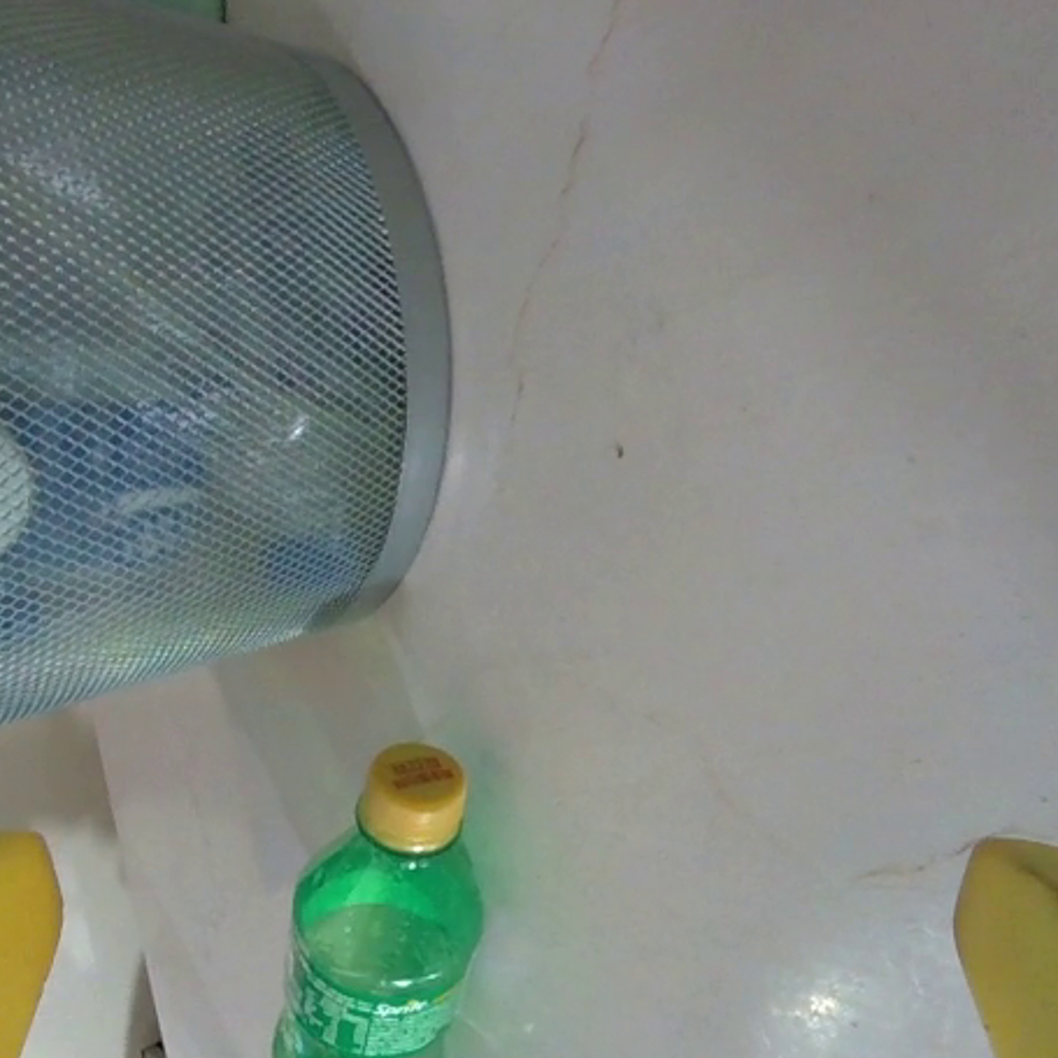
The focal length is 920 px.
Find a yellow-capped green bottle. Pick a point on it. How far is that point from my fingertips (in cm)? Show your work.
Where the fingertips would meet: at (508, 880), depth ≈ 9.4 cm
Yellow-capped green bottle: at (389, 914), depth ≈ 27.1 cm
Forward = object depth - fingertip depth = 27.1 - 9.4 = 17.7 cm
Right of the fingertips ≈ -3.3 cm
Down from the fingertips ≈ 7.4 cm
Straight-line distance = √(forward² + right² + down²) = √(17.7² + (-3.3)² + 7.4²) = 19.5 cm
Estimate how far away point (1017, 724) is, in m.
0.16
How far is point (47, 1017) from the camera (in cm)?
68.6
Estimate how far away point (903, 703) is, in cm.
18.1
